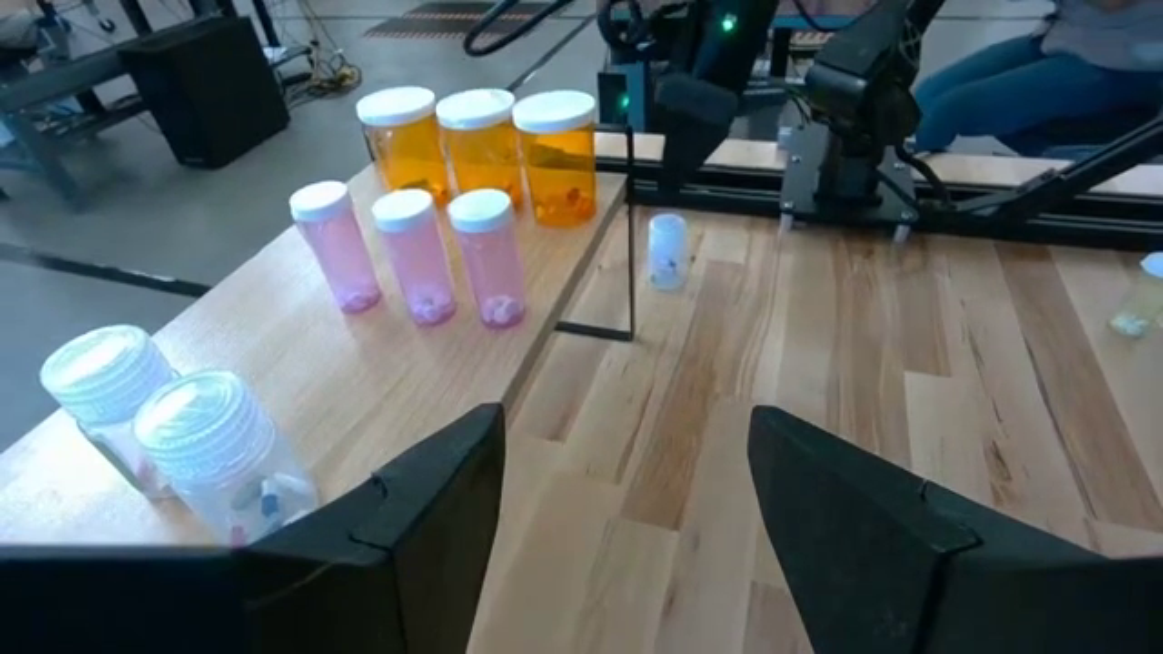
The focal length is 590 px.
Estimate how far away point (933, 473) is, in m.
0.37
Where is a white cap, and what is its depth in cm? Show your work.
Location: (551, 111)
Opposite edges: (513, 112), (595, 112)
Size in the image = 595 − 513 = 82 px
True size ≈ 4.4 cm
Distance = focal length × true size / size in the image = 590 × 4.4 / 82 = 31.7 cm
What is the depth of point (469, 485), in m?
0.08
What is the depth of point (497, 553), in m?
0.35
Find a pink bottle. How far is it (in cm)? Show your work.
Location: (320, 200)
Opposite edges: (312, 183), (360, 311)
Size in the image = √((360 − 312)² + (311 − 183)²) = 137 px
True size ≈ 6.6 cm
Distance = focal length × true size / size in the image = 590 × 6.6 / 137 = 28.4 cm
